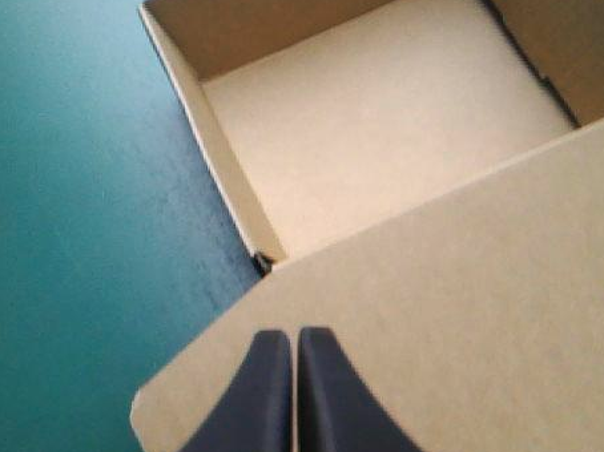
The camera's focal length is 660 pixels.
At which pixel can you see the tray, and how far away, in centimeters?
387,117, 48.0 centimeters
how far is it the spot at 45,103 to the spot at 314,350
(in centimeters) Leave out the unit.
46.6
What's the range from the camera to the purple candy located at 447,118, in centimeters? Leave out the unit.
No purple candy in this image
